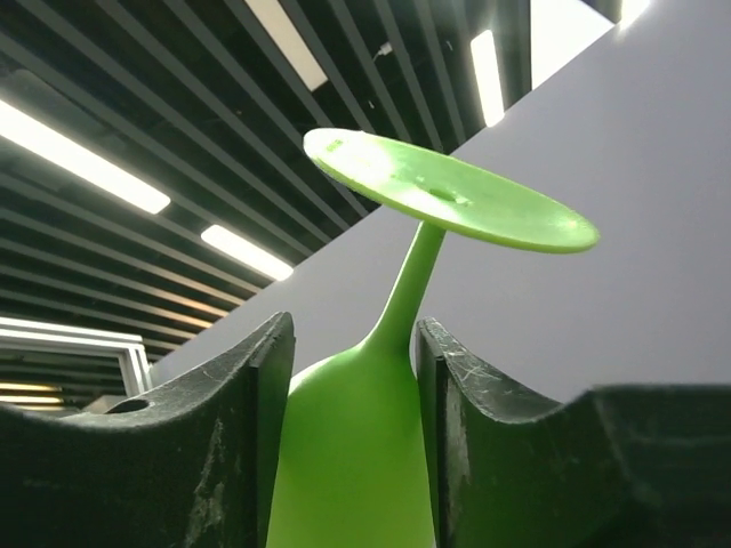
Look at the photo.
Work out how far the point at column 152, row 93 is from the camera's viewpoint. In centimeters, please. 168.7 centimeters
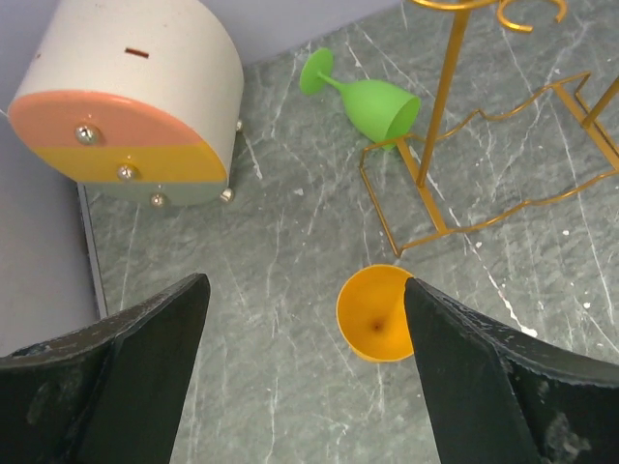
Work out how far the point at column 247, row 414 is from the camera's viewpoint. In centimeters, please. 46.9 centimeters
